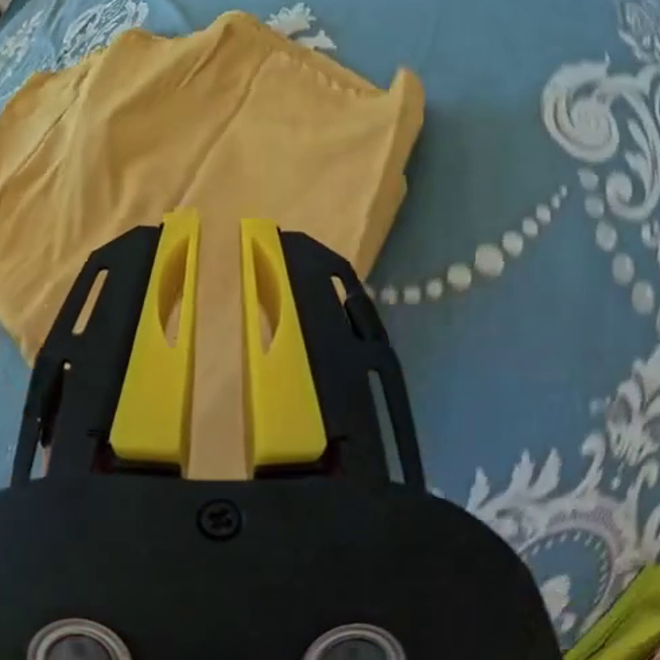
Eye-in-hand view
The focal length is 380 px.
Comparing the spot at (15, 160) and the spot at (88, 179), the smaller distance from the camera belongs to the spot at (88, 179).
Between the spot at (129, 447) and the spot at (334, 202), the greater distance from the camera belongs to the spot at (334, 202).
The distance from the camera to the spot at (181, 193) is 11.3 inches.
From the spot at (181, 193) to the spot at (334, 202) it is 5.4 inches.
